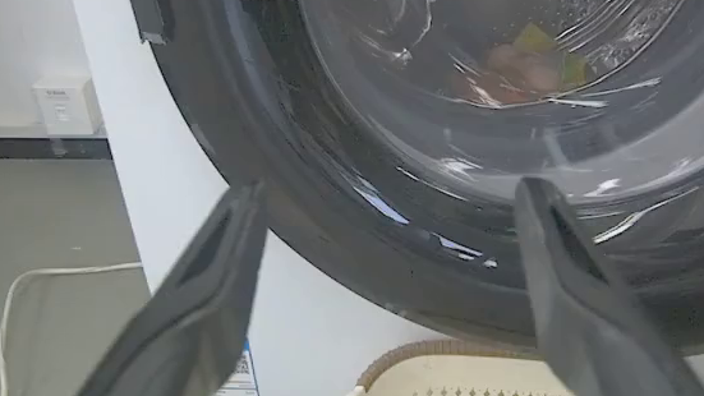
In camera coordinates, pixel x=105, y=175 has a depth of 44.9 inches.
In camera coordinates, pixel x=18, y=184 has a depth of 45.3 inches.
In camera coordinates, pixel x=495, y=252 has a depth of 18.2 inches.
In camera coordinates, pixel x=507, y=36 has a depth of 17.7 inches.
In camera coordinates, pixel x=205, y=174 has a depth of 19.5 inches.
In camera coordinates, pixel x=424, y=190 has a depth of 18.2 inches.
